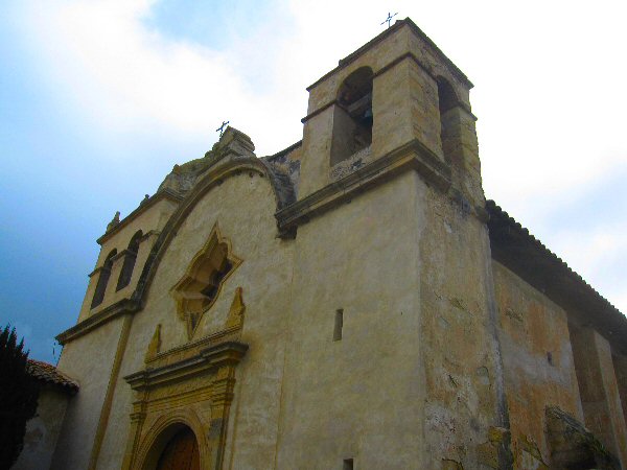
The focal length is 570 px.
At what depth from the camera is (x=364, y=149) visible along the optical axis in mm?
7746

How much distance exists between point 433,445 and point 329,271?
8.30 ft

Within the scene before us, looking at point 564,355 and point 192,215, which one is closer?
point 564,355

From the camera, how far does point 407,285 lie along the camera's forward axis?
5.98 m

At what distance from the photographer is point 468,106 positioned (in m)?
8.80

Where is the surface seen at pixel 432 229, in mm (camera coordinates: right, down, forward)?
(1360, -66, 6508)

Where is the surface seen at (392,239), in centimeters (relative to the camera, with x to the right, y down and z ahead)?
(90, 5, 645)

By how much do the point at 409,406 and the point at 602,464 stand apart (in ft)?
10.8

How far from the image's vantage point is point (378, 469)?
208 inches

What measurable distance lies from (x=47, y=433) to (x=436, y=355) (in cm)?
866

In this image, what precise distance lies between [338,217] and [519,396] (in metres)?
3.31

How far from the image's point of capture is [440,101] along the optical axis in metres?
8.82

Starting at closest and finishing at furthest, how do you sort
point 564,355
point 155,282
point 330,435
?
point 330,435 < point 564,355 < point 155,282

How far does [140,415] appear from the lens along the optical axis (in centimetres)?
930

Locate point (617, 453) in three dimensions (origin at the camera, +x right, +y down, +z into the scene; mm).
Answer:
(4700, 3390, 8789)

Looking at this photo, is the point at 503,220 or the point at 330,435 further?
the point at 503,220

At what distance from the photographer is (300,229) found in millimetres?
7867

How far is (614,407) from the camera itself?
30.4 ft

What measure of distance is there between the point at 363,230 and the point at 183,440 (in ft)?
14.9

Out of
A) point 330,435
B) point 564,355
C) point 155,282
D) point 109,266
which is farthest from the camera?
point 109,266

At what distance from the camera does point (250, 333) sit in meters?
7.98

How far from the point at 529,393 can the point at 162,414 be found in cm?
544

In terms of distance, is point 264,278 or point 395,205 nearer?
point 395,205
